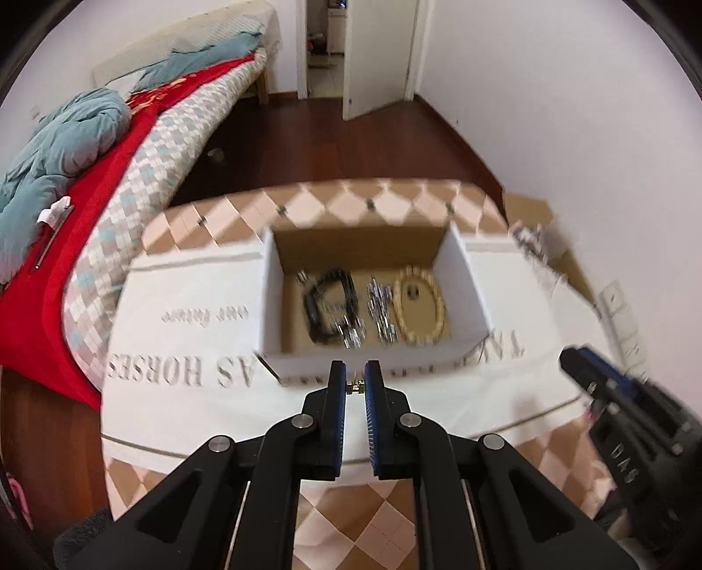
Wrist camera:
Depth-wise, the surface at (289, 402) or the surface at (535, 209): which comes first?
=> The surface at (289, 402) is closer.
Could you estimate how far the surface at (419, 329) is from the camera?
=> It's about 10.5in away.
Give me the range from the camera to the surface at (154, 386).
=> About 8.5in.
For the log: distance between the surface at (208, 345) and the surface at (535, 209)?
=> That's roughly 39.1in.
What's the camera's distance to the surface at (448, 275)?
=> Around 10.5in.
